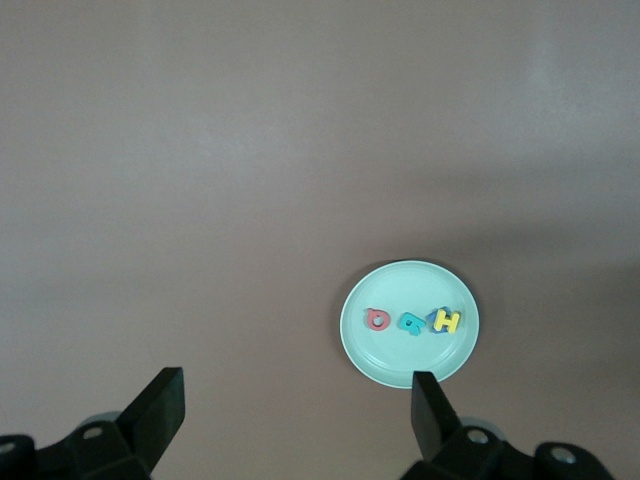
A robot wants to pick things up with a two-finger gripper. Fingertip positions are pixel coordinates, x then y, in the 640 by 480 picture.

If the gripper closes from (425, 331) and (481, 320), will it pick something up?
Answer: Yes

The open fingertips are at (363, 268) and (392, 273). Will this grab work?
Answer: No

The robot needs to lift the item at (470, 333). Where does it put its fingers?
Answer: [[421, 319], [478, 302]]

